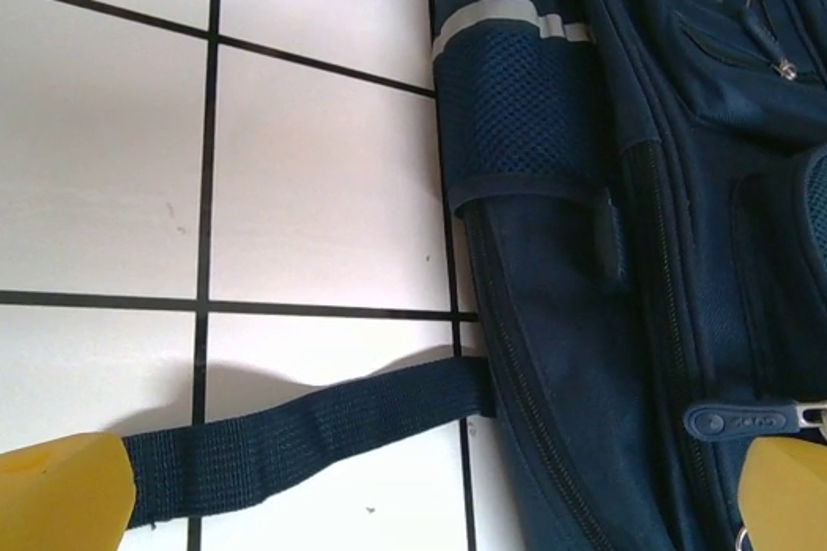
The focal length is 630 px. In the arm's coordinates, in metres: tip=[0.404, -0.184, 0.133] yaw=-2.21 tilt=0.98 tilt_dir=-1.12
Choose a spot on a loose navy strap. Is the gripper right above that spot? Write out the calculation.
Loose navy strap: at (306, 440)
Where the gripper would land: (217, 470)
Gap right in the image ~ 0.028 m
Gap up in the image ~ 0.009 m
Image right, in the arm's axes = (cos(yaw), sin(yaw)) = (cos(-2.21), sin(-2.21)) = (-0.597, -0.803)
Image up, in the arm's axes = (-sin(yaw), cos(yaw)) = (0.803, -0.597)
Move = gap right * image right + gap up * image up = 0.028 * (-0.597, -0.803) + 0.009 * (0.803, -0.597) = (-0.009, -0.028) m
Target = tip + move = (0.404, -0.184) + (-0.009, -0.028) = (0.395, -0.212) m
Length of the move = sqrt((-0.009)**2 + (-0.028)**2) = 0.029 m
Lined up (within 0.02 m)? 0.029 >= 0.02, so no
